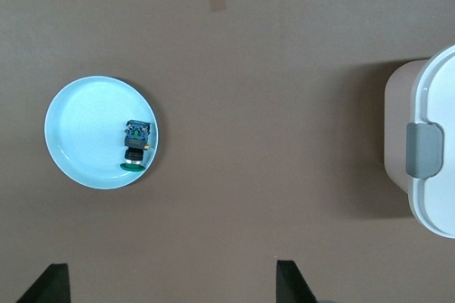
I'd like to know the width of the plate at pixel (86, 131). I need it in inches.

roughly 7.3 inches

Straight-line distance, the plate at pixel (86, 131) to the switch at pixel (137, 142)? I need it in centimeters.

roughly 9.6 centimeters

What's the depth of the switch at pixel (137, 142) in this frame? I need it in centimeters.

roughly 54.2 centimeters

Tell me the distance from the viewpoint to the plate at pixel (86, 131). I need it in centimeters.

roughly 57.2 centimeters

